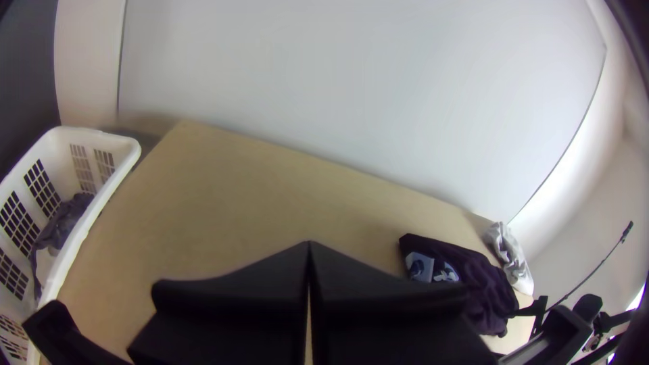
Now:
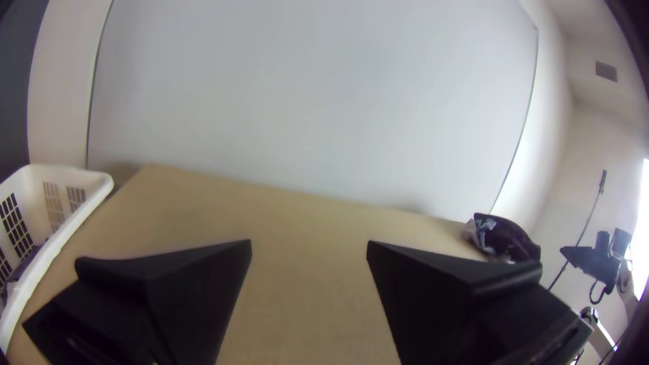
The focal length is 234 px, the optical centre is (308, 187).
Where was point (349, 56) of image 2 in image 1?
[407, 27]
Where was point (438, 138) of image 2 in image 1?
[486, 130]
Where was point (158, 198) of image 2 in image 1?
[187, 167]
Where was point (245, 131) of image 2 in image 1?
[285, 92]
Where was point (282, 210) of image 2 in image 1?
[313, 187]
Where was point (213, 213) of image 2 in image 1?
[242, 188]
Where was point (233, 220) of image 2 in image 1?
[262, 197]
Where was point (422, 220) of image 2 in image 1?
[451, 212]
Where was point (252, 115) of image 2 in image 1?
[294, 77]
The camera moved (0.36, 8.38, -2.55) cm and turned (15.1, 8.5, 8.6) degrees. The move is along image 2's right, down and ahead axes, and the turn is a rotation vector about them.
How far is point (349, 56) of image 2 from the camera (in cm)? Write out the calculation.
Same point in image 1: (407, 27)
Lens distortion: too large to triangulate
Depth by eye ≈ 59.9 cm
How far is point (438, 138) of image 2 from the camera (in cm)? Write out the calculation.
Same point in image 1: (486, 130)
Lens distortion: too large to triangulate
Depth by eye ≈ 75.6 cm
